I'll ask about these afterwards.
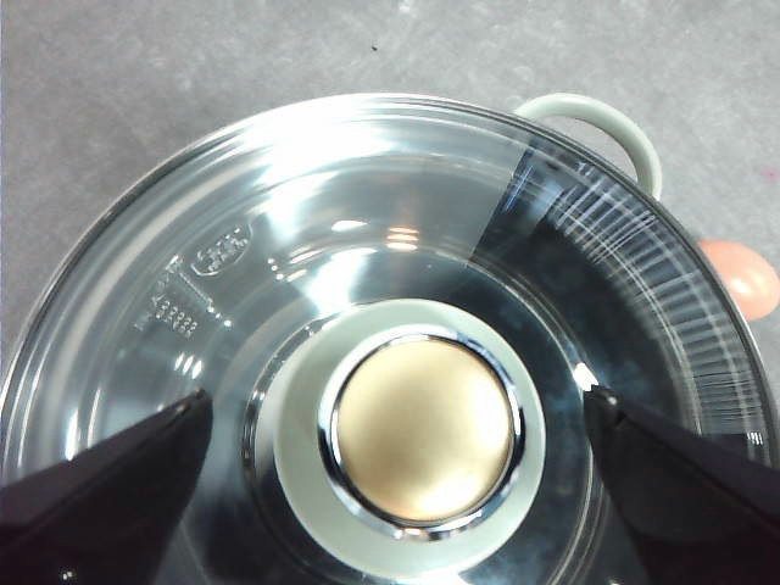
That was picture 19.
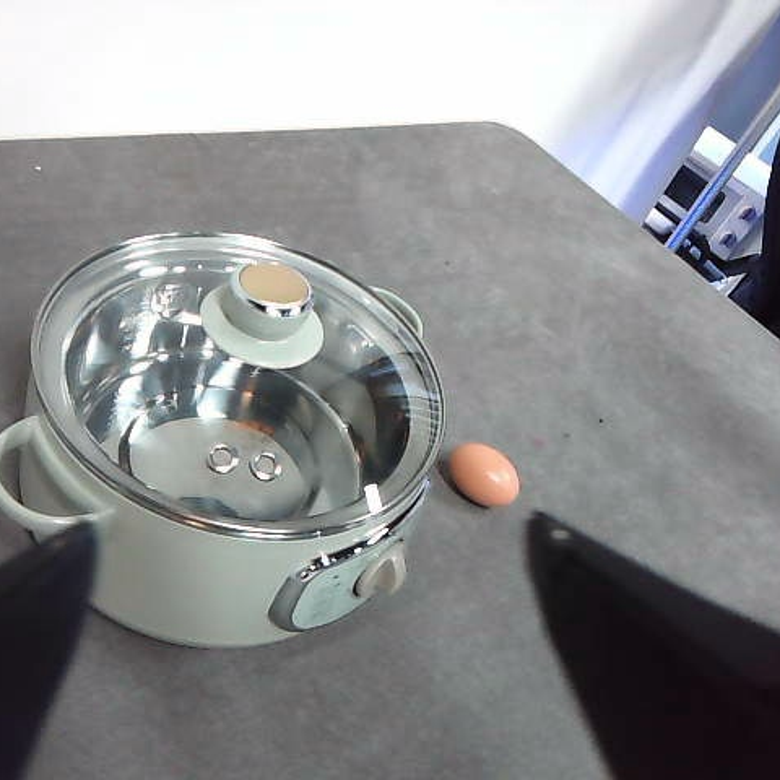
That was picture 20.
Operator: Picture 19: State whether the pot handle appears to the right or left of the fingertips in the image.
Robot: Right.
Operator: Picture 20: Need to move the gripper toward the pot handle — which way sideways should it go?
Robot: Left.
